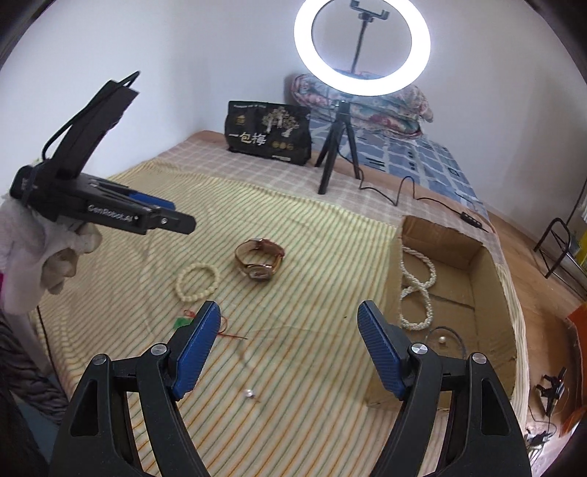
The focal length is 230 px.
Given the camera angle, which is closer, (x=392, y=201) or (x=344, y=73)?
(x=344, y=73)

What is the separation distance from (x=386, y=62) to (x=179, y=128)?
1344 mm

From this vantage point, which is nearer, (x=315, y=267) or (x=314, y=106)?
(x=315, y=267)

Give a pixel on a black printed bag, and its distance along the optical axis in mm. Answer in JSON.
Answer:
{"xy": [269, 134], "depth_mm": 514}

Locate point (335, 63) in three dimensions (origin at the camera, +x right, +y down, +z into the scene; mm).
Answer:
(322, -1237, 1155)

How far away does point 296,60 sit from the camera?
0.966m

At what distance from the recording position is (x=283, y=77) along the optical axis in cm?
95.5

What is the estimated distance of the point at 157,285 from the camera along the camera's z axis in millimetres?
252

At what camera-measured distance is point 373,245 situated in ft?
1.093

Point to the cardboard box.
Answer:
(492, 304)

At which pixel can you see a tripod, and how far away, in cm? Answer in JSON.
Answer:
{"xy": [331, 153], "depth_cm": 42.7}

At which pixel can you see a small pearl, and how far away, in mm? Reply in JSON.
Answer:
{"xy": [249, 393], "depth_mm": 174}

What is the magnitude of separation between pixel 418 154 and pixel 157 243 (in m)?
1.024

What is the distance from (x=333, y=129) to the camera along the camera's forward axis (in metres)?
0.413

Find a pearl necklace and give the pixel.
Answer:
(416,287)

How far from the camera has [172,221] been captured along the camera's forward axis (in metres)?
0.177

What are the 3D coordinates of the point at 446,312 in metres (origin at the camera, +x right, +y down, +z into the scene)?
(0.214, 0.092, 0.242)

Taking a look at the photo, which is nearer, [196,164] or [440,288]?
[440,288]

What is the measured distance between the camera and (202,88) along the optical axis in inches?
22.70

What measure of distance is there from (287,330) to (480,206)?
76.5 cm

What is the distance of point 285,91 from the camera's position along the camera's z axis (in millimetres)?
1040

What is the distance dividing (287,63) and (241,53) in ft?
1.329
